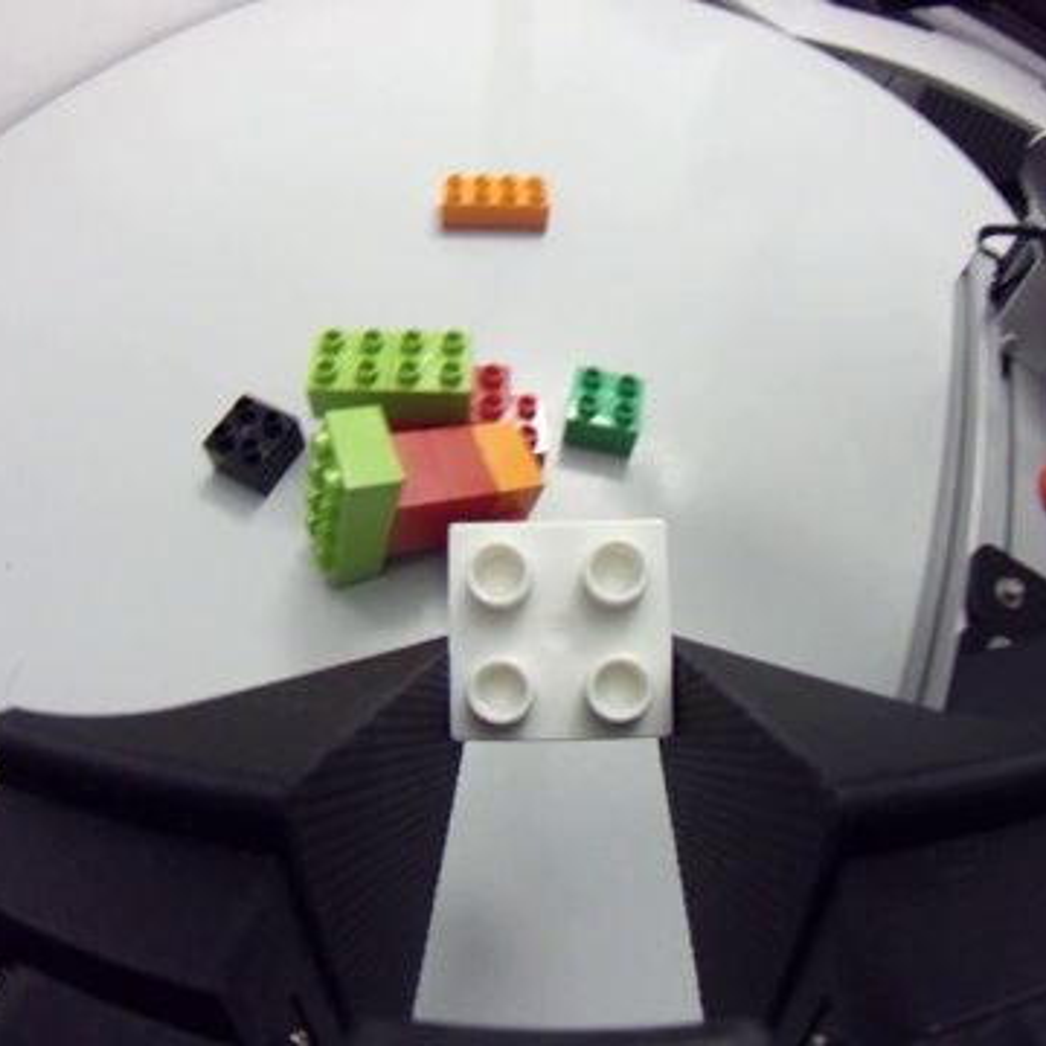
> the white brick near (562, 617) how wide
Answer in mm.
approx. 33 mm
